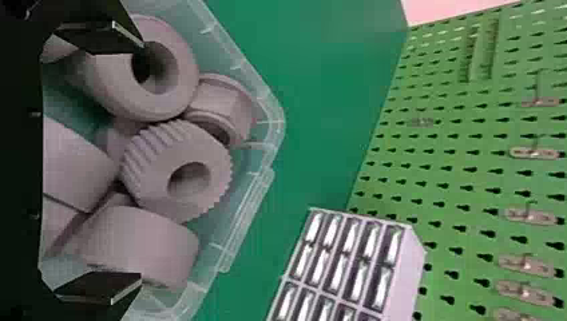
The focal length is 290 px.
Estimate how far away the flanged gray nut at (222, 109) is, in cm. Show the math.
Actual size ≈ 7.5 cm
Edges: (194, 97), (253, 123)
Size in the image = √((253 − 194)² + (123 − 97)²) = 64 px
Depth = focal length × actual size / size in the image = 290 × 7.5 / 64 = 34.0 cm
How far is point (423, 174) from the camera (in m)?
0.73
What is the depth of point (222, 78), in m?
0.33
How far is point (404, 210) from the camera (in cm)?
70.1
